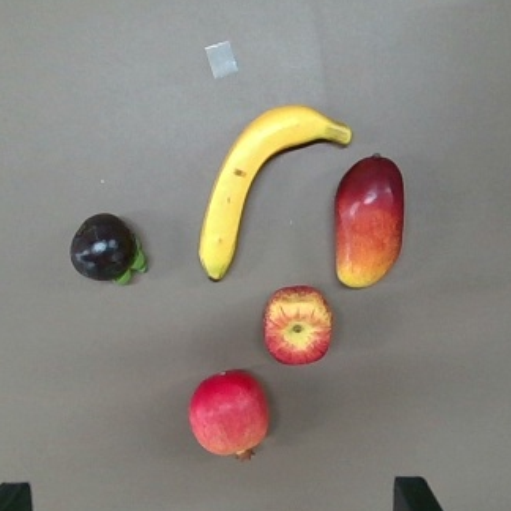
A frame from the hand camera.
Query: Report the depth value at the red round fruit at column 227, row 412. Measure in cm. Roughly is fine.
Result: 56 centimetres, roughly.
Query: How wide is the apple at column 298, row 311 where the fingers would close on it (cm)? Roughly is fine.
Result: I'd estimate 6 centimetres.
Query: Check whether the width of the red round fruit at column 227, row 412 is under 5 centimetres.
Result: Nope
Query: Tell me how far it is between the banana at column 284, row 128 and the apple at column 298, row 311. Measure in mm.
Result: I'd say 166 millimetres.
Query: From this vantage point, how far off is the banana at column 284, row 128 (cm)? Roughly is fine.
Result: Roughly 55 centimetres from the viewpoint.
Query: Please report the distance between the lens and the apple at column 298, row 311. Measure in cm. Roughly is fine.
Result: It's 55 centimetres away.
